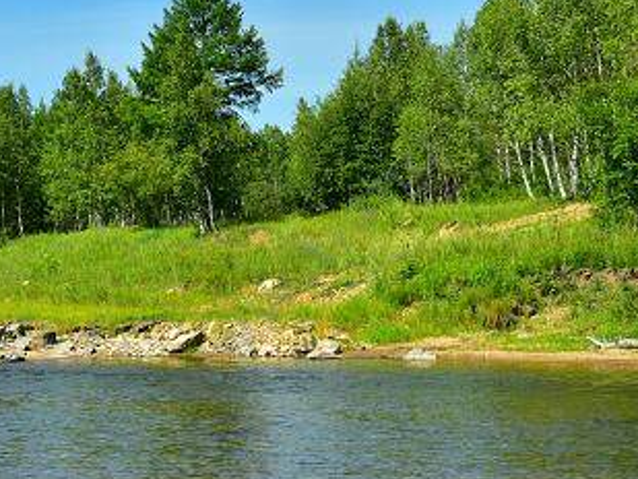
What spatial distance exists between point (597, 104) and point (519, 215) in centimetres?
1653

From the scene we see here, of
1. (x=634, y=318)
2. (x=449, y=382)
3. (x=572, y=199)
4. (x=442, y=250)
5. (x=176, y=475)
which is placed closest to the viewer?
(x=176, y=475)

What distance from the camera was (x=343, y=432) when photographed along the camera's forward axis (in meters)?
30.2

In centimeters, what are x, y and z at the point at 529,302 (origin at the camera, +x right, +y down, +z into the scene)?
(929, 276, 5285)

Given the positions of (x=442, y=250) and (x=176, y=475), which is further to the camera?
(x=442, y=250)

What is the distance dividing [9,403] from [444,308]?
916 inches

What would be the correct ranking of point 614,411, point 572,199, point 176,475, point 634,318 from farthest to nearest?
point 572,199
point 634,318
point 614,411
point 176,475

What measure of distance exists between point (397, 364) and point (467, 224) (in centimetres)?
2558

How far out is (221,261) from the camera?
231 feet

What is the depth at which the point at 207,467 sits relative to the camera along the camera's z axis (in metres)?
25.9

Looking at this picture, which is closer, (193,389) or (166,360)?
(193,389)

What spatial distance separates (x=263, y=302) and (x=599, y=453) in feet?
124

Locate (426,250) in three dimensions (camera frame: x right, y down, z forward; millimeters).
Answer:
(5494, 564, 61010)

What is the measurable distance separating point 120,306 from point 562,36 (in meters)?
32.7

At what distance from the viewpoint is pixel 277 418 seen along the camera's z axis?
32976 mm

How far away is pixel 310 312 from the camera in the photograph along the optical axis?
2305 inches

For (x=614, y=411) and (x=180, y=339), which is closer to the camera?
(x=614, y=411)

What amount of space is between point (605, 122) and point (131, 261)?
35915mm

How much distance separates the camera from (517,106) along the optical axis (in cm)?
7604

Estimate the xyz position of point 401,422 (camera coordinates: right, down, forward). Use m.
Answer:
(2.16, 4.79, 31.51)

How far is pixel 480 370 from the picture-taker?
143 ft

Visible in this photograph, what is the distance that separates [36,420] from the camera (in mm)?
33040

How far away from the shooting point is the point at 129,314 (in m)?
61.9
